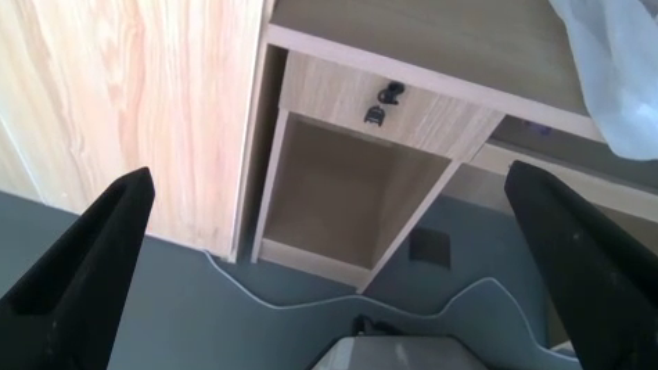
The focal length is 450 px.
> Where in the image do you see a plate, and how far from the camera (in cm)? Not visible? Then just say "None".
None
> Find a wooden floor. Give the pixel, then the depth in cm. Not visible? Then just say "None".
None
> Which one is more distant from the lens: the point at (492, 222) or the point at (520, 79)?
The point at (492, 222)
